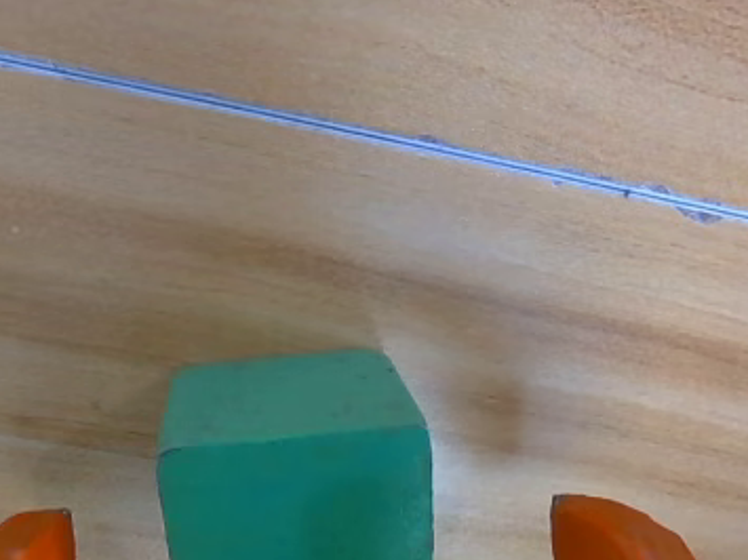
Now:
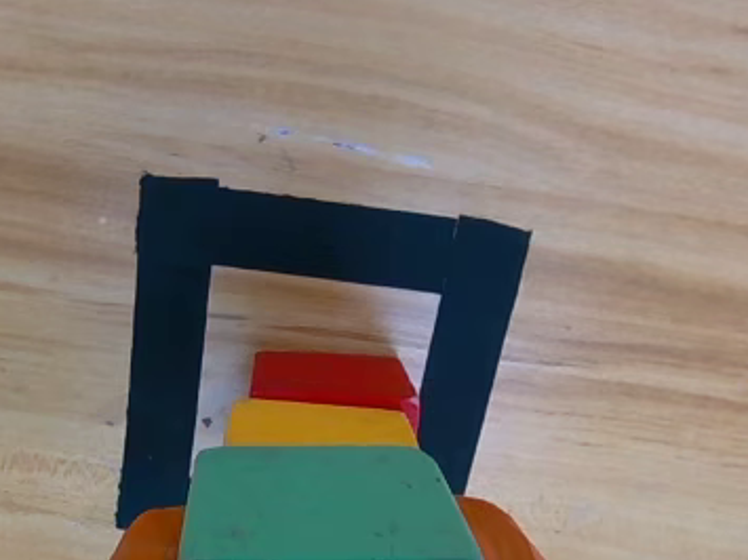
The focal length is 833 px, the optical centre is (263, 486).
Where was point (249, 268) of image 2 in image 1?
out of view
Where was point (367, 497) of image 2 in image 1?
moved
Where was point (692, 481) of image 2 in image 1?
out of view
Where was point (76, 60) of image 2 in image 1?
out of view
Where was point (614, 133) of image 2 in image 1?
out of view
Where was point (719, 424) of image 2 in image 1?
out of view
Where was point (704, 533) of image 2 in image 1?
out of view
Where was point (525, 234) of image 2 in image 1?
out of view
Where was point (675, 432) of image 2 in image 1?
out of view
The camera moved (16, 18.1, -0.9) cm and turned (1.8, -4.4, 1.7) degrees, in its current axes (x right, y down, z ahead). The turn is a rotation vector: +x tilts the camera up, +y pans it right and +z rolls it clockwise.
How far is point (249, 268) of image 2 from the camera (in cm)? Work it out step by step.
Same point in image 1: out of view, so can't triangulate
Depth by eye ≈ 22.3 cm
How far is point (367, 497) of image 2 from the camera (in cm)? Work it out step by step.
Same point in image 1: it moved, so can't triangulate
Depth by eye ≈ 12.4 cm
